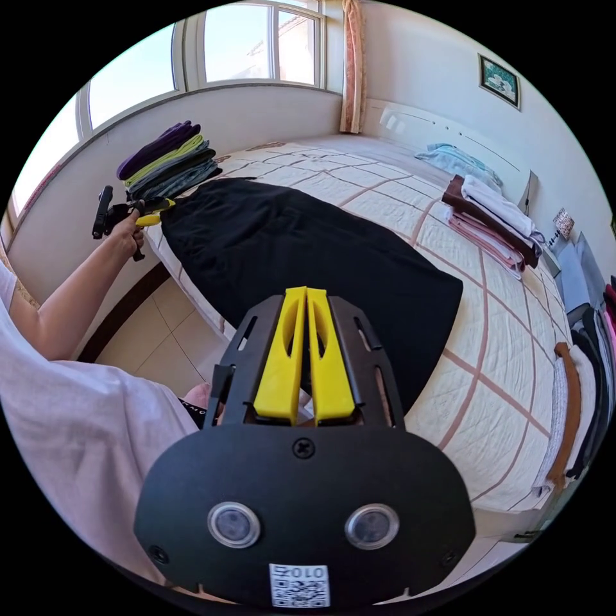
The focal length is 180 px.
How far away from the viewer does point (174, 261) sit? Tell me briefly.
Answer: From the lens, point (174, 261) is about 0.353 metres away.
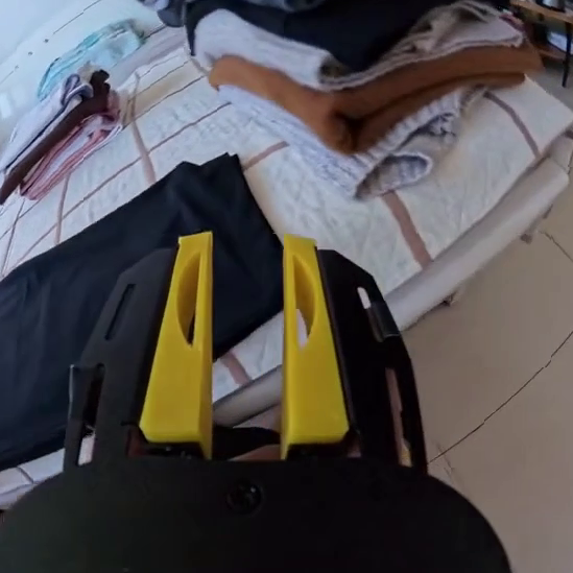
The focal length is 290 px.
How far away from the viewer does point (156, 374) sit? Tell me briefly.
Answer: From the lens, point (156, 374) is about 0.067 metres away.
